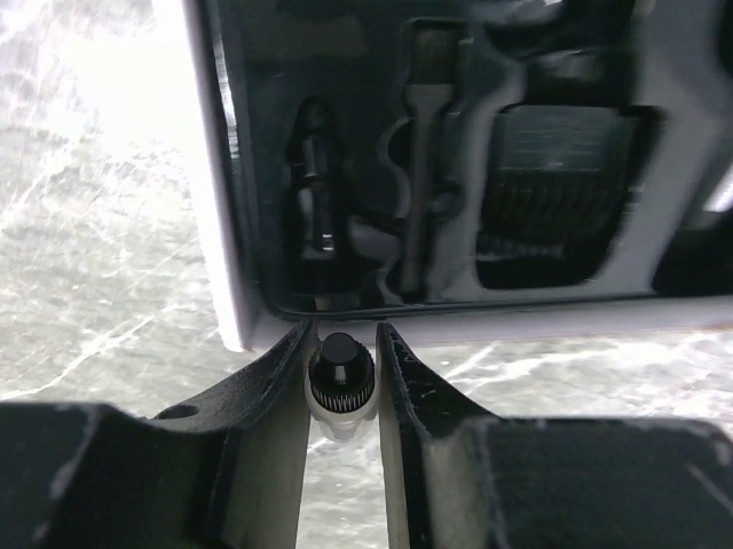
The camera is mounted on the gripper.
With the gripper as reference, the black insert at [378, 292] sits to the right.
